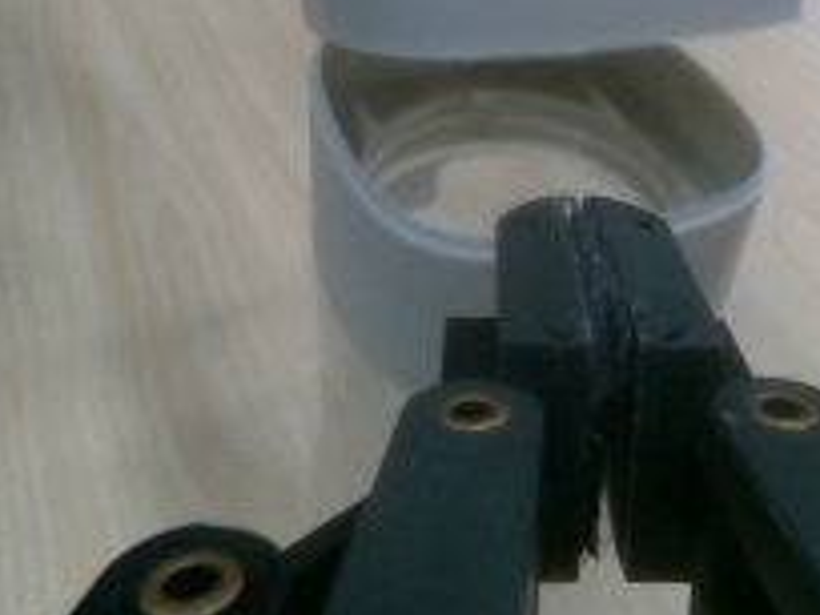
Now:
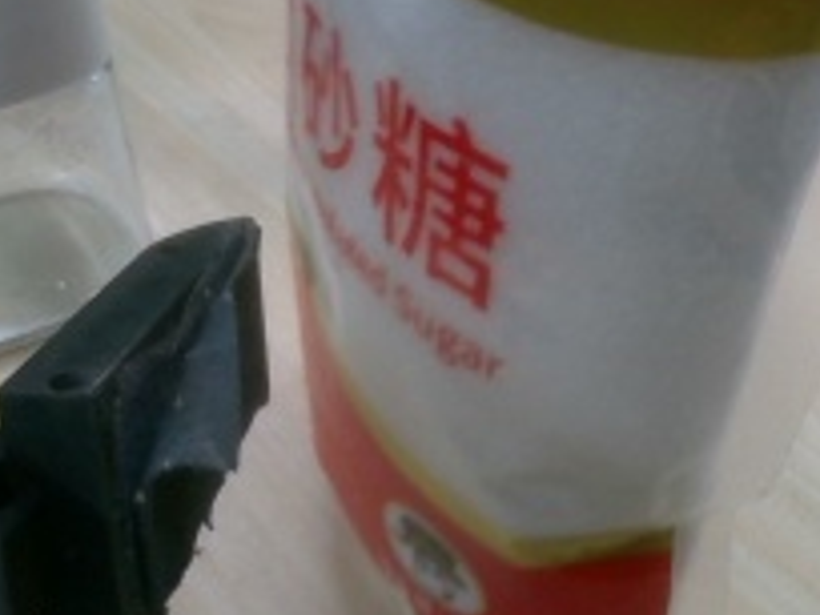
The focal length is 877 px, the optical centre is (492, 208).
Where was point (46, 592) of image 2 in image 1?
on the gripper
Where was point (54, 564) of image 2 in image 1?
on the gripper
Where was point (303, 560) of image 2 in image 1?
out of view
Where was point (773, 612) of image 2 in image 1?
out of view
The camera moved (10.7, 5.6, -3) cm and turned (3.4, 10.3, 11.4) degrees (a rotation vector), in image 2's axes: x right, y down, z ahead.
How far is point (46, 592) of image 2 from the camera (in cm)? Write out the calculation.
In image 1: it moves with the camera, so can't triangulate
Depth ≈ 6.8 cm
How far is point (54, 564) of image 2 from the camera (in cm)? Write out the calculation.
In image 1: it moves with the camera, so can't triangulate
Depth ≈ 6.7 cm
